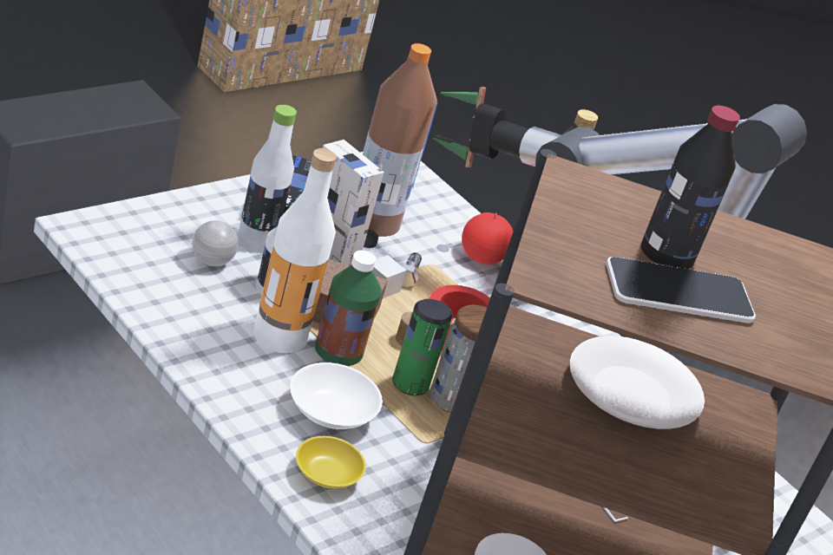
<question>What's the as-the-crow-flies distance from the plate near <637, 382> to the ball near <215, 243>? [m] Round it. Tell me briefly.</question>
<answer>~0.7 meters</answer>
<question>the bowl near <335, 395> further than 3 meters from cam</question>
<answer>no</answer>
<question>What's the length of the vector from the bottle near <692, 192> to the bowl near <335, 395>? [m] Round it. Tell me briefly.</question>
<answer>I'd say 0.6 meters.</answer>
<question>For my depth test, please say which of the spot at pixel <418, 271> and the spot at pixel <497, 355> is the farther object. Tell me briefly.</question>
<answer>The spot at pixel <418, 271> is more distant.</answer>
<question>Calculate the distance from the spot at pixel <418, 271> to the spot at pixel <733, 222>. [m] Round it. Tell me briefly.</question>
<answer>0.7 meters</answer>
